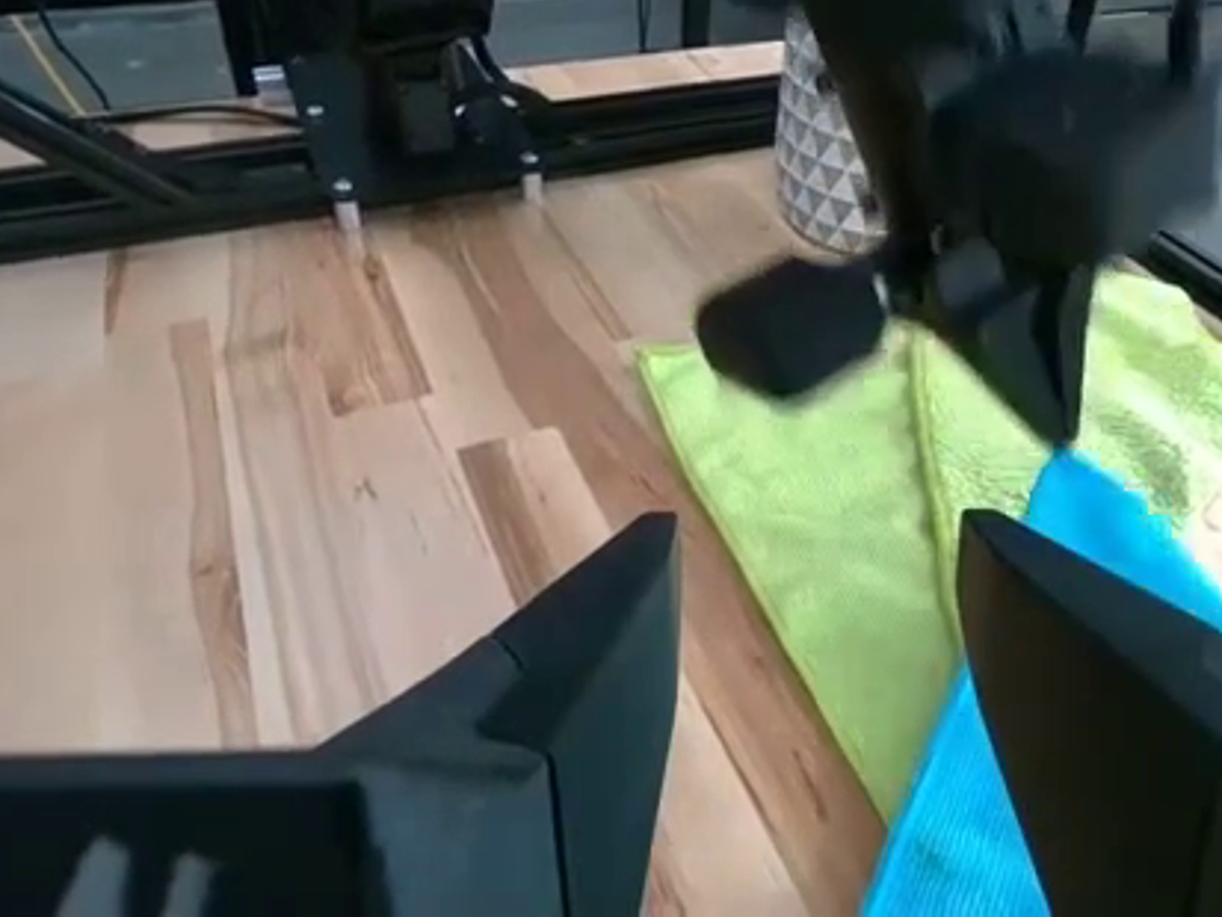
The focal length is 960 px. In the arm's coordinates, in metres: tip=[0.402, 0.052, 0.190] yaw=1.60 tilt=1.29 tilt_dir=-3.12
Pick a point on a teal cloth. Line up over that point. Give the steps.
Teal cloth: pixel (954, 862)
Going straight down, the gripper lands: below the picture
Gap right in the picture: about 0.061 m
Gap up in the picture: about 0.065 m
Picture right, in the arm's axes = (cos(yaw), sin(yaw)) = (cos(1.60), sin(1.60)) = (-0.029, 1.000)
Picture up, in the arm's axes = (-sin(yaw), cos(yaw)) = (-1.000, -0.029)
Move = gap right * picture right + gap up * picture up = 0.061 * (-0.029, 1.000) + 0.065 * (-1.000, -0.029) = (-0.067, 0.059) m
New position = tip + move = (0.402, 0.052) + (-0.067, 0.059) = (0.335, 0.111) m
Length of the move = sqrt((-0.067)^2 + 0.059^2) = 0.089 m
Lined up before moving (within 0.02 m)? 0.089 >= 0.02, so no
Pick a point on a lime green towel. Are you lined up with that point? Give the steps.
Lime green towel: pixel (835, 483)
Going straight down, the gripper lands: below the picture
Gap right in the picture: about 0.040 m
Gap up in the picture: about 0.228 m
Picture right, in the arm's axes = (cos(yaw), sin(yaw)) = (cos(1.60), sin(1.60)) = (-0.029, 1.000)
Picture up, in the arm's axes = (-sin(yaw), cos(yaw)) = (-1.000, -0.029)
Move = gap right * picture right + gap up * picture up = 0.040 * (-0.029, 1.000) + 0.228 * (-1.000, -0.029) = (-0.229, 0.033) m
New position = tip + move = (0.402, 0.052) + (-0.229, 0.033) = (0.173, 0.085) m
Length of the move = sqrt((-0.229)^2 + 0.033^2) = 0.231 m
Lined up (within 0.02 m)? 0.231 >= 0.02, so no
